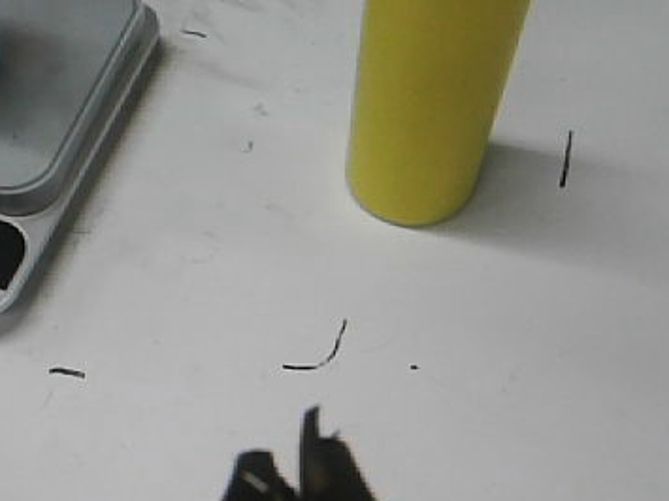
Give me the depth of the spot at x=607, y=213.
Options: 4.5 inches | 18.1 inches | 9.0 inches | 36.3 inches
18.1 inches
Tell me if the spot at x=281, y=70 is nearer to the camera than 14 inches.
Options: Yes | No
No
What is the depth value of the spot at x=106, y=289?
Options: 16.3 inches | 31.4 inches
16.3 inches
From the spot at x=577, y=191, how far is the spot at x=106, y=289?
Options: 28.9 inches | 9.2 inches | 51.4 inches | 16.3 inches
9.2 inches
what is distance of the spot at x=577, y=191 to the camera
Options: 35.9 inches | 18.4 inches
18.4 inches
what is distance of the spot at x=438, y=228 to the camera
Options: 9.3 inches | 17.6 inches | 4.9 inches
17.6 inches
